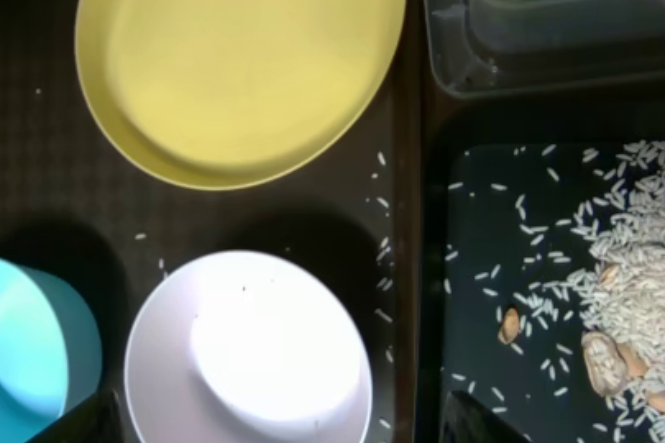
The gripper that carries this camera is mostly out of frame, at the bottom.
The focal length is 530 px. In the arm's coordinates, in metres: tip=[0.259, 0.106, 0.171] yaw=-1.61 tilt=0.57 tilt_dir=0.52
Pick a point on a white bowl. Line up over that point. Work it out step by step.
White bowl: pixel (245, 365)
Going straight down, the gripper lands at: (394, 329)
Error right in the image ≈ -0.077 m
Error up in the image ≈ -0.021 m
Image right, in the arm's axes = (cos(yaw), sin(yaw)) = (cos(-1.61), sin(-1.61)) = (-0.039, -0.999)
Image up, in the arm's axes = (-sin(yaw), cos(yaw)) = (0.999, -0.039)
Move = error right * image right + error up * image up = -0.077 * (-0.039, -0.999) + (-0.021) * (0.999, -0.039) = (-0.018, 0.078) m
Goal = tip + move = (0.259, 0.106) + (-0.018, 0.078) = (0.241, 0.184) m
Length of the move = sqrt((-0.018)^2 + 0.078^2) = 0.080 m
Lined up before the move (within 0.02 m)? 0.080 >= 0.02, so no
